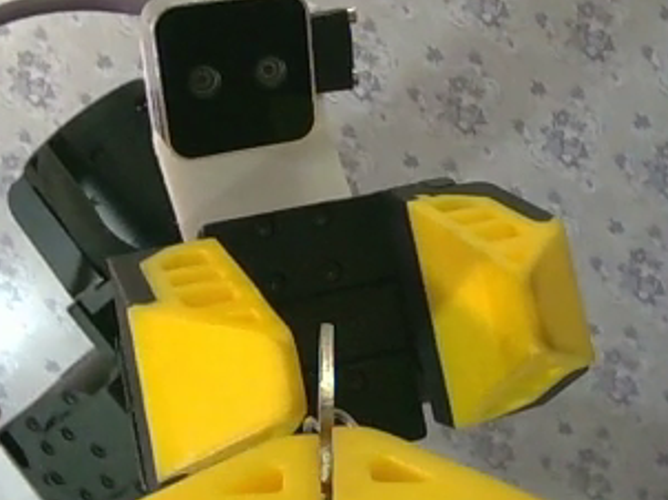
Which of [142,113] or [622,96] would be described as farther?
[622,96]

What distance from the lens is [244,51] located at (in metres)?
0.23

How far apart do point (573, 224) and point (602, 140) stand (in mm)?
72

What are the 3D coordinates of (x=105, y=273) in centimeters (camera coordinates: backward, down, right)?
(-30.6, 0.8, -8.1)

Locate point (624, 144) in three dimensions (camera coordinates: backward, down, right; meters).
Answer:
(-0.692, -0.085, 0.233)

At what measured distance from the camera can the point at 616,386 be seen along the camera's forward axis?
0.74m

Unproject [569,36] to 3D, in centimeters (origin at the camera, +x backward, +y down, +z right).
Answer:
(-67.3, -16.9, 18.7)

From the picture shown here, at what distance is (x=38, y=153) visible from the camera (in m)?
0.29

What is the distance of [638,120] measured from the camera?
0.69 meters

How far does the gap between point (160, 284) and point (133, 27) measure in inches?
21.42

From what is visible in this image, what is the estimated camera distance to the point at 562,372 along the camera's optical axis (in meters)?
0.19

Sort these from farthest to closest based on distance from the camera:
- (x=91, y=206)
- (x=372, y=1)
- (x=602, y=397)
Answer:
(x=602, y=397)
(x=372, y=1)
(x=91, y=206)

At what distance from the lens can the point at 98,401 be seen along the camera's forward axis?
31.8 centimetres

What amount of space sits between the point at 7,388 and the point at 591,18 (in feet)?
1.88

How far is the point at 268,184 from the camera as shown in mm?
241

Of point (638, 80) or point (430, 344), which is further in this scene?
point (638, 80)

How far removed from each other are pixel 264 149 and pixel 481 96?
475mm

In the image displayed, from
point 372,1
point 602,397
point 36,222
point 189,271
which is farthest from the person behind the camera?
point 602,397

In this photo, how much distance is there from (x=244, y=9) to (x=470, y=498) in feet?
0.57

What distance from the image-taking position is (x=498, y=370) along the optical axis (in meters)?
0.19

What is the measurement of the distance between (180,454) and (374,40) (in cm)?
55.6

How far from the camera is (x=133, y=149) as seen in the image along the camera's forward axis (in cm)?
29.3

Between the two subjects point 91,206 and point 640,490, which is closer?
point 91,206
